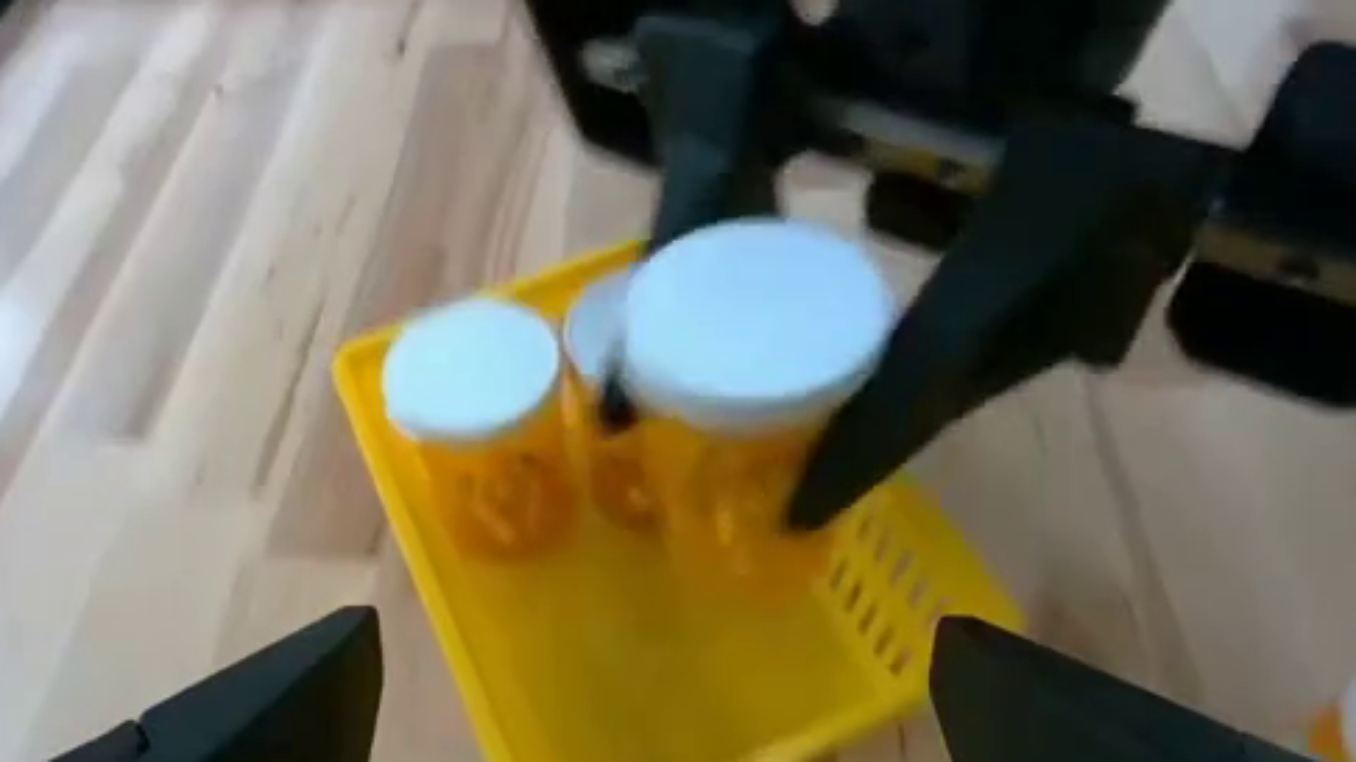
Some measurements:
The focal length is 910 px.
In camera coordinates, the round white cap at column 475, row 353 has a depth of 22.8 cm.
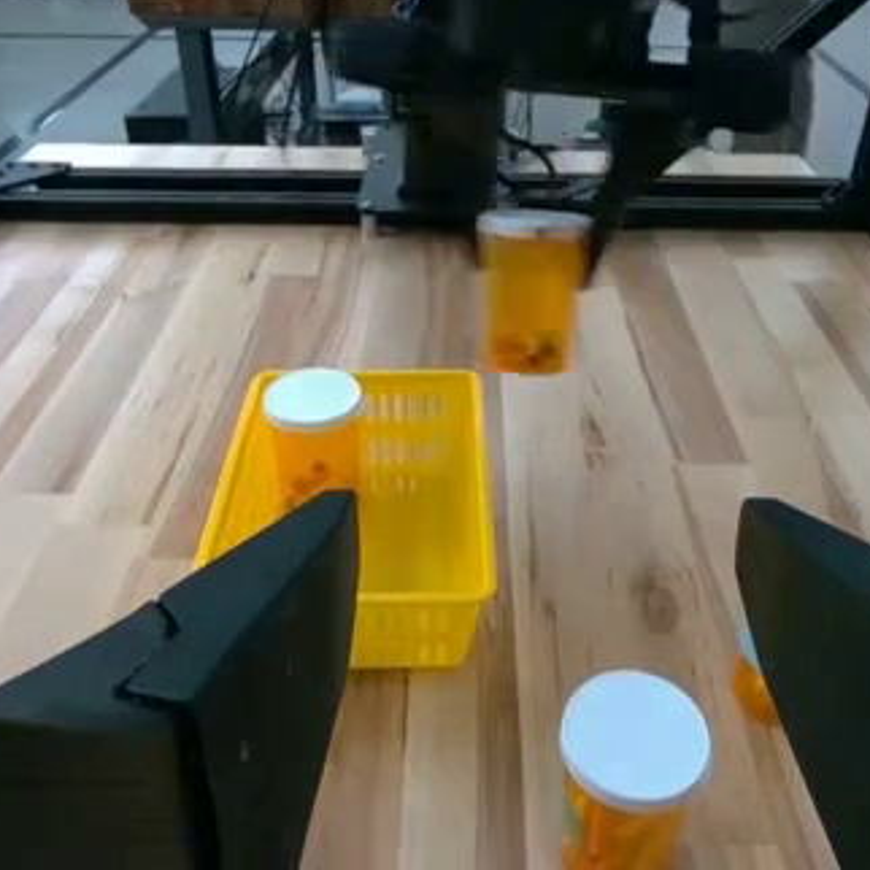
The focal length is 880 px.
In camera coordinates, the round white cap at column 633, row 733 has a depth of 26.6 cm.
